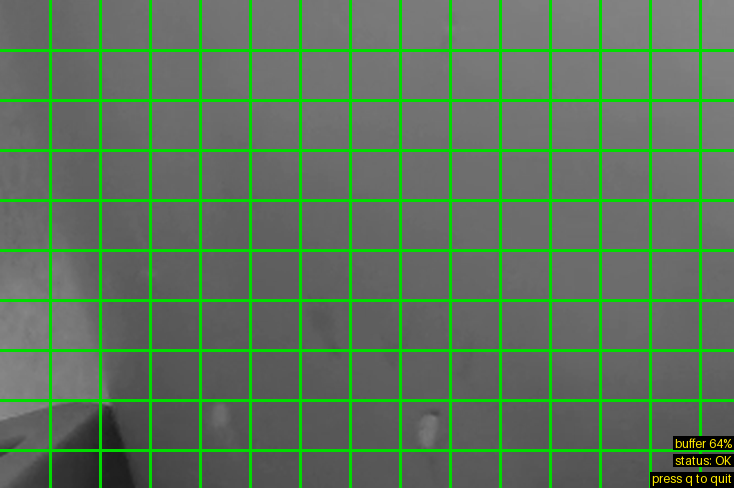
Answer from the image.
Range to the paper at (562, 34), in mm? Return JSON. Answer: {"value_mm": 89}
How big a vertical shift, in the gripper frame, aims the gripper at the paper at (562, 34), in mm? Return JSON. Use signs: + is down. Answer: {"down_mm": -40}
